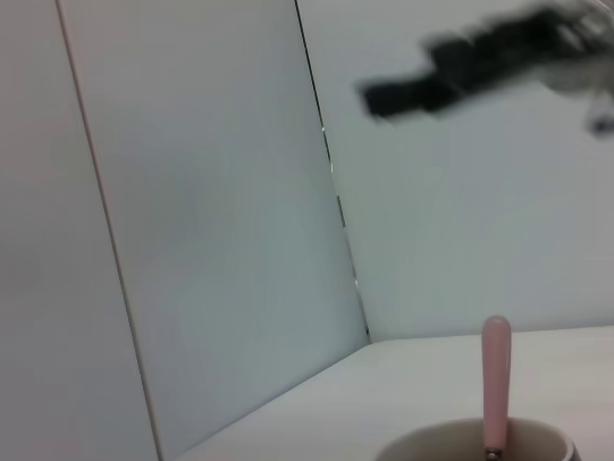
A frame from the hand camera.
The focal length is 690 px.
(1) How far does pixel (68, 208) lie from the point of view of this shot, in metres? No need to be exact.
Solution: 0.58 m.
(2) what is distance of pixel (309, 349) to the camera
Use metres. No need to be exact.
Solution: 0.83 m.
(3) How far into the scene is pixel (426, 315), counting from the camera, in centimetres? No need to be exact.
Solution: 90 cm.
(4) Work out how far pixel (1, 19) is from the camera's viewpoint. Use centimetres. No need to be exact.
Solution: 56 cm.
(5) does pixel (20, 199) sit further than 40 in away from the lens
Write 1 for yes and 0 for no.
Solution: 0
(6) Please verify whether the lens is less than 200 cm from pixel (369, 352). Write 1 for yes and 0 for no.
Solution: 1
